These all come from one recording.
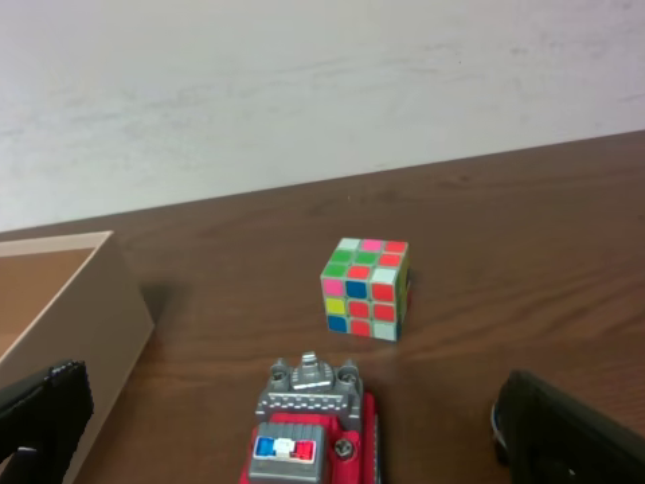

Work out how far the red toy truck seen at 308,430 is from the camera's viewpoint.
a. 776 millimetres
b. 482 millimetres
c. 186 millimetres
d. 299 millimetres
c
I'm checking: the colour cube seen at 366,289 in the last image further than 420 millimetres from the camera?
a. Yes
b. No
b
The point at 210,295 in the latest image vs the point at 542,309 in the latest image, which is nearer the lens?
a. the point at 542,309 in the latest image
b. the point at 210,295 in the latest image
a
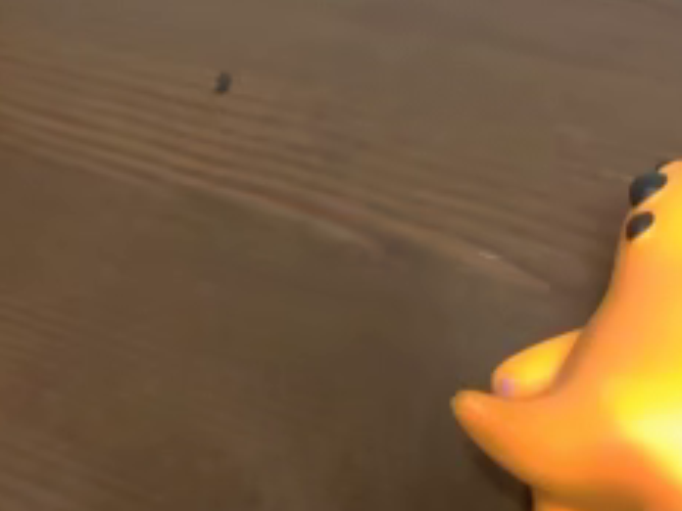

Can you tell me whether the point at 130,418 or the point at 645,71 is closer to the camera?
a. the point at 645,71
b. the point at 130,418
b
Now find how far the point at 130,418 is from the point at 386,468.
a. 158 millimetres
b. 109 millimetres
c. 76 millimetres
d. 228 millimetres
c
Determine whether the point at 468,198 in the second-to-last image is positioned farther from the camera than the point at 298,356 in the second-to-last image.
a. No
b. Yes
b
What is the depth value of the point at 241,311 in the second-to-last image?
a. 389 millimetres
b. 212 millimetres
a
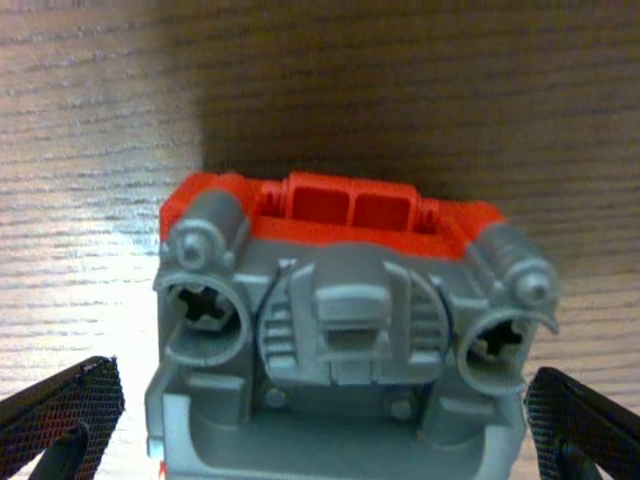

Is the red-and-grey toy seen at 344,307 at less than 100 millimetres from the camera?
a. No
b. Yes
b
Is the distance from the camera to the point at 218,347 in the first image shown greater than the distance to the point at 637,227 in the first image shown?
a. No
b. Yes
a
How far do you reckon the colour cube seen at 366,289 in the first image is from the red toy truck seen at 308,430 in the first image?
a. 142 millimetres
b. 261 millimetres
a
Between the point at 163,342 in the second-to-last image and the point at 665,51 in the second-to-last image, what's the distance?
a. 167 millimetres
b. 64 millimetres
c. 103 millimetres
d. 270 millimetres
d
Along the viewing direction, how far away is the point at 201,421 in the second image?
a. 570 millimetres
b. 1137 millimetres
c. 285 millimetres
c
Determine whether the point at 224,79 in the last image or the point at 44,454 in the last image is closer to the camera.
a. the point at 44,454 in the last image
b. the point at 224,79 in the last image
a
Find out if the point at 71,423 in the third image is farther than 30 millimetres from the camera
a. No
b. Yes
b
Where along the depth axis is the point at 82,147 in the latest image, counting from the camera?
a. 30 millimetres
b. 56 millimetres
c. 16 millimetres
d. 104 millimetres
d
